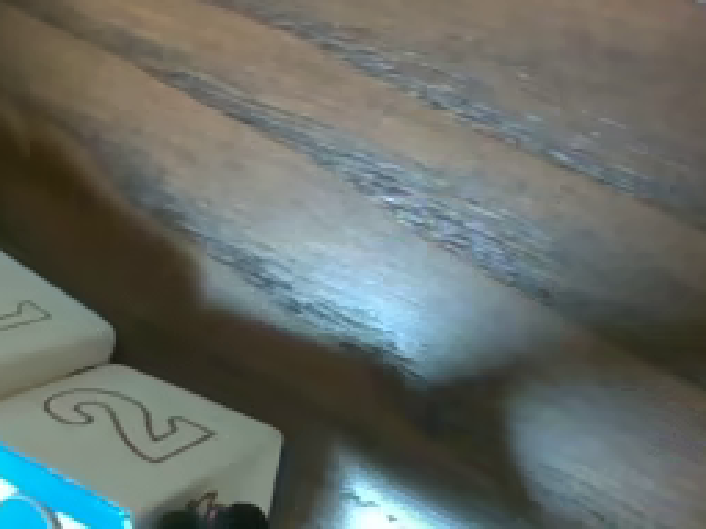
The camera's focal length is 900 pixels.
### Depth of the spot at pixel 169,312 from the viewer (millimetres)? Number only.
118

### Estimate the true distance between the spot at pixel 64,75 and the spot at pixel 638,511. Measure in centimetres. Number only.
8.9

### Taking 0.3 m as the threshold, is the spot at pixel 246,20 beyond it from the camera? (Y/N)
N

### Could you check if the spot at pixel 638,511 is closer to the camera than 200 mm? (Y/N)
Y

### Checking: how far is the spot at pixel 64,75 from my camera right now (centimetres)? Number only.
12.1

